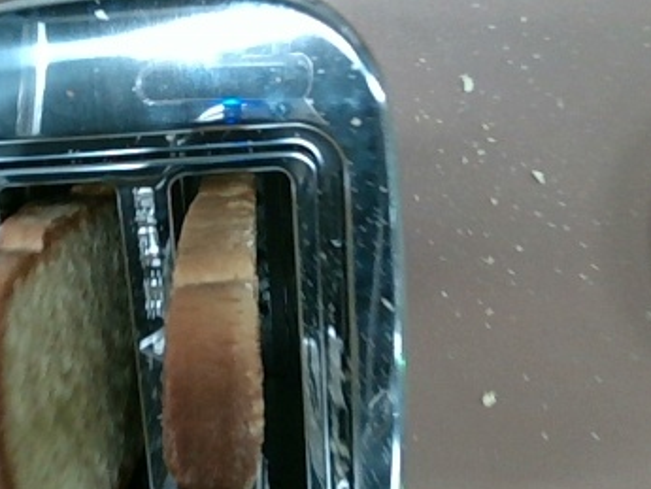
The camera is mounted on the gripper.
[request] How far away from the viewer does the point at <180, 119> sit?
[reply] Judging by eye, the point at <180, 119> is 20.3 centimeters from the camera.
[request] How far away from the viewer does the point at <61, 219> sit?
[reply] Judging by eye, the point at <61, 219> is 21.0 centimeters from the camera.
[request] How far away from the viewer does the point at <342, 70> sit?
[reply] Judging by eye, the point at <342, 70> is 20.7 centimeters from the camera.
[request] How far away from the viewer does the point at <131, 348> sit?
[reply] Judging by eye, the point at <131, 348> is 26.2 centimeters from the camera.
[request] How far away from the viewer does the point at <172, 208> sit?
[reply] Judging by eye, the point at <172, 208> is 21.4 centimeters from the camera.
[request] How far away from the viewer does the point at <376, 202> sit?
[reply] Judging by eye, the point at <376, 202> is 21.8 centimeters from the camera.
[request] How far does the point at <376, 202> sit from the point at <172, 208>?
[reply] Going straight from the point at <172, 208> to the point at <376, 202> covers 6.0 centimeters.
[request] Find the distance between the point at <478, 125> and the camera.
[reply] In camera coordinates, the point at <478, 125> has a depth of 40.0 centimeters.
